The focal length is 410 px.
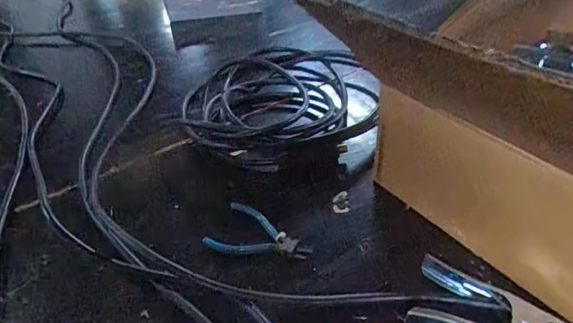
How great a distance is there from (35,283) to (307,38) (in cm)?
68.3

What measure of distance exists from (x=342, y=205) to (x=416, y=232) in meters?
0.092

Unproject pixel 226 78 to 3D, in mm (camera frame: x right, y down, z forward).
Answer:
(-101, -138, 687)

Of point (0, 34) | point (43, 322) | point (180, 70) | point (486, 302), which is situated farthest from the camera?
point (0, 34)

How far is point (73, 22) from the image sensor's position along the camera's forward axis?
123.1cm

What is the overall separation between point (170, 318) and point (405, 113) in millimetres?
328

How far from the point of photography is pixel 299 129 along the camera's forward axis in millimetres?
561

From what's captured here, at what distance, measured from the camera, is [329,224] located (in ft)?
1.590

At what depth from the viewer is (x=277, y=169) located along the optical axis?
1.897 ft

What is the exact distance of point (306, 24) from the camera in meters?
0.868

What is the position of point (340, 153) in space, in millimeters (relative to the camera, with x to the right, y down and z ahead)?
(75, -11, 567)

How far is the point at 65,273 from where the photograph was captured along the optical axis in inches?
17.78

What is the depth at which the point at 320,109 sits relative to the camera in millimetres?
665

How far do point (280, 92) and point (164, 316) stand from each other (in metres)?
0.412

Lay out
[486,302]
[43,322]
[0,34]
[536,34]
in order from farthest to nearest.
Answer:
[0,34]
[536,34]
[43,322]
[486,302]

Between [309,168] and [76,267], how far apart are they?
309 mm

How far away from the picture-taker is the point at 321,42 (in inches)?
36.60

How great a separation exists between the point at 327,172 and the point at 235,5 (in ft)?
1.848

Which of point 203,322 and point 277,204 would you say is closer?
point 203,322

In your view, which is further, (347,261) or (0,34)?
(0,34)

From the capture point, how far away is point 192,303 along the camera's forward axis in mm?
414

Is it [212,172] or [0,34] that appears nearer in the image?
[212,172]

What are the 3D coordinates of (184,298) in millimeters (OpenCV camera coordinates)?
(-105, 139, 418)
